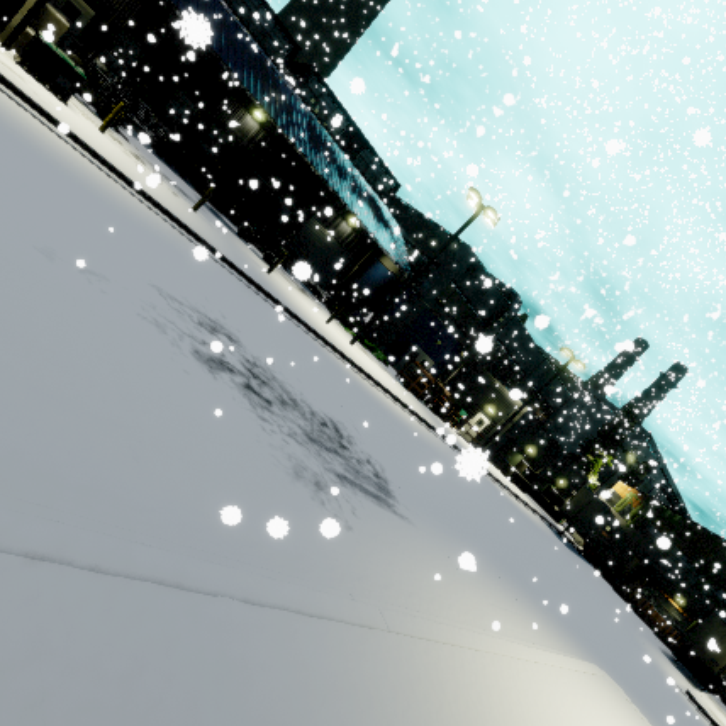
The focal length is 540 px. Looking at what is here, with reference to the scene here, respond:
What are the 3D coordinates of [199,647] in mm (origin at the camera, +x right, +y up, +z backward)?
(-1104, -1944, -3631)

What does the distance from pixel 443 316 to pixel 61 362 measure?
37.1m

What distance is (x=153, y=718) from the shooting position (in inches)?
116

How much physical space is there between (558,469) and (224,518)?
46.1 m

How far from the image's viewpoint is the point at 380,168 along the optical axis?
45.5 meters

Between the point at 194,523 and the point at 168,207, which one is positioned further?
the point at 168,207

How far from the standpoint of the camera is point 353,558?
746 centimetres

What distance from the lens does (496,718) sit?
232 inches

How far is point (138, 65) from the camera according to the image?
3353 cm

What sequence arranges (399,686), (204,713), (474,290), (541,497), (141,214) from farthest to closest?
(541,497)
(474,290)
(141,214)
(399,686)
(204,713)

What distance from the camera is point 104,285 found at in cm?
912

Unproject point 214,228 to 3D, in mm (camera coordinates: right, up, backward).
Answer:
(-5804, 5239, -23677)

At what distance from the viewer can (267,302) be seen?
20.5 m

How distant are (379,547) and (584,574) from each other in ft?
93.6

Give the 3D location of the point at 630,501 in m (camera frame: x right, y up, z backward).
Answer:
(26.74, -13.81, -50.22)

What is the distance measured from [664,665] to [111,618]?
31.7 metres

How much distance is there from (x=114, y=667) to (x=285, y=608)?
1.85m

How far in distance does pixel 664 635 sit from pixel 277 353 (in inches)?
1843

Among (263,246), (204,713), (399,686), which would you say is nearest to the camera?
(204,713)

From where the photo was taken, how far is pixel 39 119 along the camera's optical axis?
15535mm

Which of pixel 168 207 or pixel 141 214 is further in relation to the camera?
pixel 168 207

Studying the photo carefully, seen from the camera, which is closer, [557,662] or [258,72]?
[557,662]

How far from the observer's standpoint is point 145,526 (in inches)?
188
